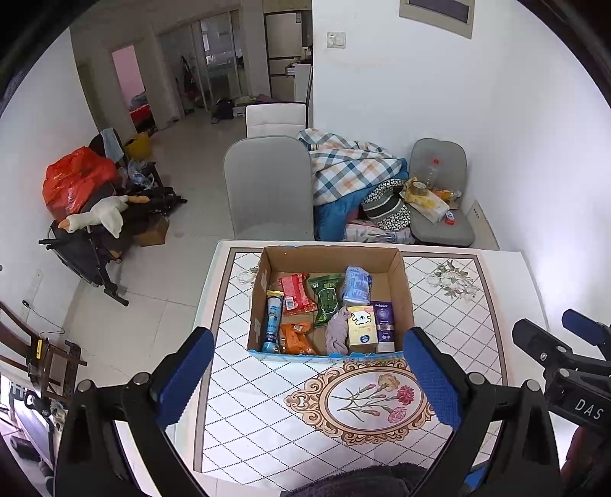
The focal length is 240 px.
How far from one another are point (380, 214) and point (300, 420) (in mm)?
1013

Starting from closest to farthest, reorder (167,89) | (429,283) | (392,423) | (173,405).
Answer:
(173,405) < (392,423) < (429,283) < (167,89)

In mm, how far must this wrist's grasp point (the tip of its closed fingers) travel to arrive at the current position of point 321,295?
413

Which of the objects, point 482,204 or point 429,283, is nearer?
point 429,283

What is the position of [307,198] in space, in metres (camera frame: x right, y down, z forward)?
(-0.004, -0.270, 0.994)

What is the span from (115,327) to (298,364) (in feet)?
5.159

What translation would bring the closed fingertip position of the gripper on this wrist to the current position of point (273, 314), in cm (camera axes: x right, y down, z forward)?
(-8.0, 8.8, 39.6)

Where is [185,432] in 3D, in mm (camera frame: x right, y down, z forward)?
(-284, 394, 374)

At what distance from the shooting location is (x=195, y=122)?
3260 mm

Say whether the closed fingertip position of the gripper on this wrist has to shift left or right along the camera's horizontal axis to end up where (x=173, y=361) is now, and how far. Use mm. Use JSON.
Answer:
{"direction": "left", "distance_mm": 54}

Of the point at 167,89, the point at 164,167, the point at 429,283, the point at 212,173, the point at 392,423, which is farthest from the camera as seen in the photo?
the point at 167,89

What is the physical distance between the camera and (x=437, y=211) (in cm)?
107.3

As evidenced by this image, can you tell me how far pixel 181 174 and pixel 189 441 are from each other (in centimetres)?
258.2

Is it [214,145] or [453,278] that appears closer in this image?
[453,278]

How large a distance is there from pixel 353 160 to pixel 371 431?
1.055 m

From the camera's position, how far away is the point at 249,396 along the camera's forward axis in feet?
1.464

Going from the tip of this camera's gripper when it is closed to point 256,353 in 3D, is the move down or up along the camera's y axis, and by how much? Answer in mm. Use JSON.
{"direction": "down", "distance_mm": 138}

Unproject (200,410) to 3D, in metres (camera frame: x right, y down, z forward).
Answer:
(-0.249, 0.343, 0.415)

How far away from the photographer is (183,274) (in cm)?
147.5

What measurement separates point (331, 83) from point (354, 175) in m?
0.497

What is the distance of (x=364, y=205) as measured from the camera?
1.133m

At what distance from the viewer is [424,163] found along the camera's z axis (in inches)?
44.01

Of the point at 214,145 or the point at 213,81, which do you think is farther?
the point at 213,81

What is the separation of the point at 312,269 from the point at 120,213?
1541mm

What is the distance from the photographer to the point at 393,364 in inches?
18.93

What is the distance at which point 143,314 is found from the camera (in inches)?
50.76

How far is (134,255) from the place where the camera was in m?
1.579
